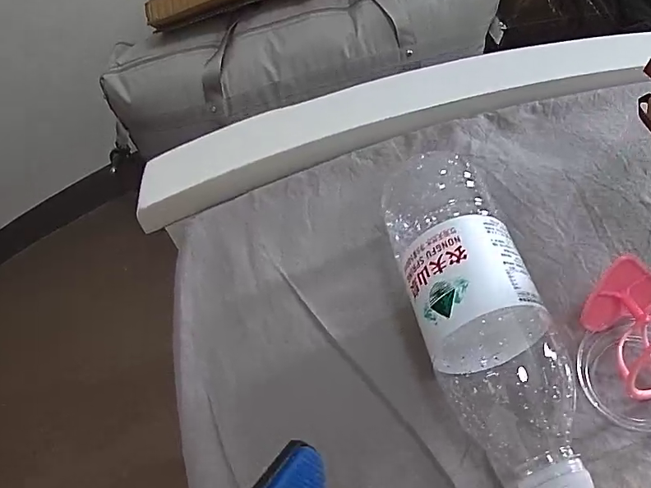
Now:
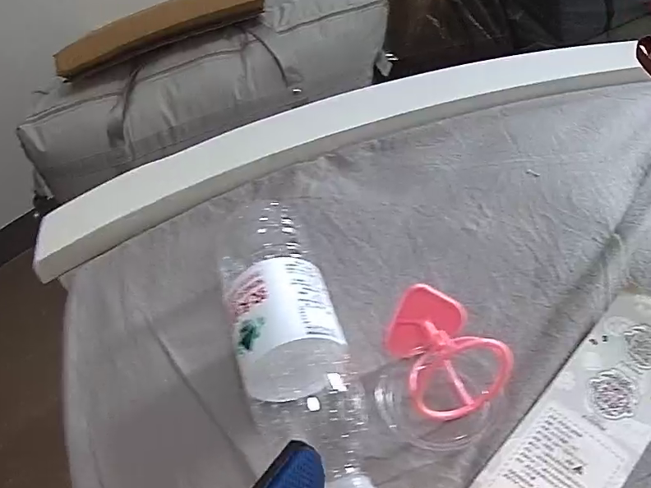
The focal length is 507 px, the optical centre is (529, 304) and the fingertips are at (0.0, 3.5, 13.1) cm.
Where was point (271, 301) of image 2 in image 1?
[473, 263]
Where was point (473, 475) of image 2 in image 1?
out of view
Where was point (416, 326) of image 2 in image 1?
[614, 299]
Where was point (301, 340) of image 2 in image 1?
[514, 307]
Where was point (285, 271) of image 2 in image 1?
[484, 230]
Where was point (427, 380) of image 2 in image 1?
[630, 357]
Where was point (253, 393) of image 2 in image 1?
[441, 363]
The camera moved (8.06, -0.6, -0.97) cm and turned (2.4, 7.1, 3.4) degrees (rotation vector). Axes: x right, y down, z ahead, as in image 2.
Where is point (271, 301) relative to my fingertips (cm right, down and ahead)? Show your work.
Match in image 1: (473, 263)
Lens distortion: too large to triangulate
Estimated depth ≈ 24.5 cm
Right of the camera ≈ -13.8 cm
Down from the camera ≈ -0.1 cm
From the fingertips = (right, down, depth) - fingertips = (-13.8, -0.1, 24.5) - (0.0, 3.5, 13.1) = (-13.8, -3.6, 11.4) cm
If I closed now, would that point be between the fingertips? no
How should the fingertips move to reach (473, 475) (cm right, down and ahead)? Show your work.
Match in image 1: out of view, so can't triangulate
Estimated depth ≈ 26.8 cm
Right of the camera ≈ -3.1 cm
Down from the camera ≈ 9.5 cm
From the fingertips = (right, down, depth) - fingertips = (-3.1, 9.5, 26.8) - (0.0, 3.5, 13.1) = (-3.1, 6.0, 13.7) cm
If I closed now, would that point be between the fingertips? no
